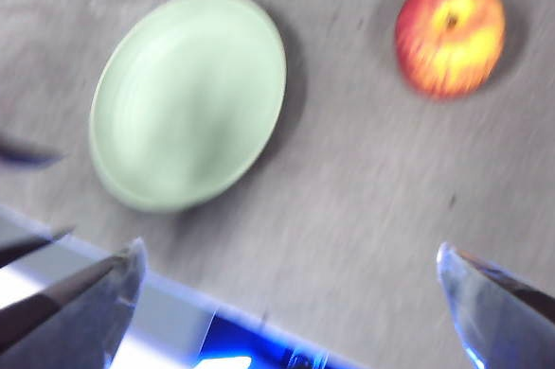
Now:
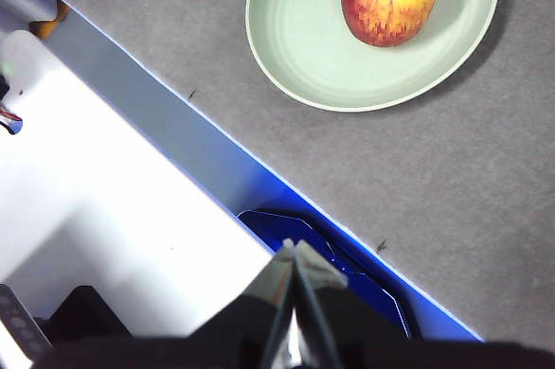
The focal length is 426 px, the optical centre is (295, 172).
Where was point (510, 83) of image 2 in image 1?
[325, 128]
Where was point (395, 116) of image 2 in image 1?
[245, 189]
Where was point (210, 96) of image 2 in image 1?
[87, 226]
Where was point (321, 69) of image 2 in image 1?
[173, 169]
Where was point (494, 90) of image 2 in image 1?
[315, 138]
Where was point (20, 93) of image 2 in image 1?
out of view
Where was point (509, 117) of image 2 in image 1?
[333, 158]
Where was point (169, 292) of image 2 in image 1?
out of view
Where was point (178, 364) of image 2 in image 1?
on the gripper
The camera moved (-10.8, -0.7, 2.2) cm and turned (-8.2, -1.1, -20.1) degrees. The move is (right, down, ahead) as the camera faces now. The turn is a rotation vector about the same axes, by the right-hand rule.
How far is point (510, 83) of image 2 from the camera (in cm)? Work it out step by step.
Same point in image 1: (325, 128)
Lens distortion: small
Without the rotation = (325, 128) rotated by (8.2, 1.1, 20.1) degrees = (358, 81)
Shift in x = 358 − 510 = -152 px
Pixels from centre = 358 − 295 = 63 px
Depth = (focal length × move right − pixels from centre × move ahead) ÷ shift = (426 × (-10.8) − 63 × 2.2) ÷ (-152) = (-4600.8 − 138.6) ÷ (-152) = -4739.4 ÷ (-152) = 31.2 cm
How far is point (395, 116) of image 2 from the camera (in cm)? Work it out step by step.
Same point in image 1: (245, 189)
Lens distortion: small
Without the rotation = (245, 189) rotated by (8.2, 1.1, 20.1) degrees = (261, 112)
Shift in x = 261 − 395 = -134 px
Pixels from centre = 261 − 295 = -34 px
Depth = (focal length × move right − pixels from centre × move ahead) ÷ shift = (426 × (-10.8) − (-34) × 2.2) ÷ (-134) = (-4600.8 − (-74.8)) ÷ (-134) = -4526 ÷ (-134) = 33.8 cm
